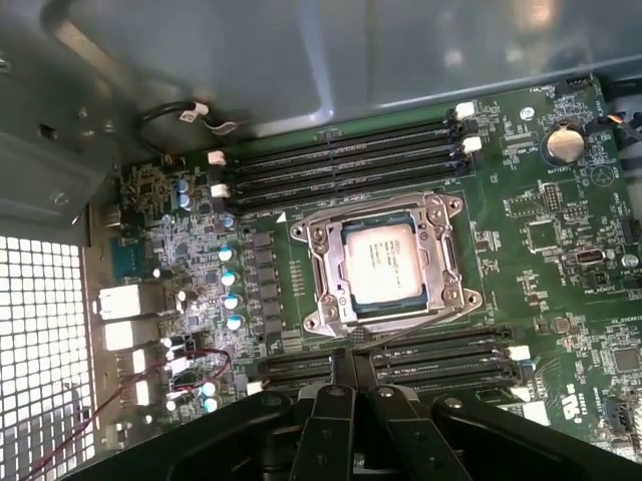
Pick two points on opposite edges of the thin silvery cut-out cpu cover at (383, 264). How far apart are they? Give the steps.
Real size: about 7.4 cm
Endpoints: (372, 204), (395, 329)
Apparent size = sqrt((395 - 372)^2 + (329 - 204)^2) = 127 px
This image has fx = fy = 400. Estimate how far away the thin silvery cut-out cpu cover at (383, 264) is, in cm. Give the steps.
Distance from the camera = focal length * real size / apparent size = 400 * 7.4 / 127 = 23.3 cm
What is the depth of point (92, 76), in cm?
16.7
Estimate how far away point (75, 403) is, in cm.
19.7
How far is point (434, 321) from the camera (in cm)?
22.5
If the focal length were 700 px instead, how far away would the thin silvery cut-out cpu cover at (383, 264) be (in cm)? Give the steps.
Distance from the camera = focal length * real size / apparent size = 700 * 7.4 / 127 = 40.8 cm
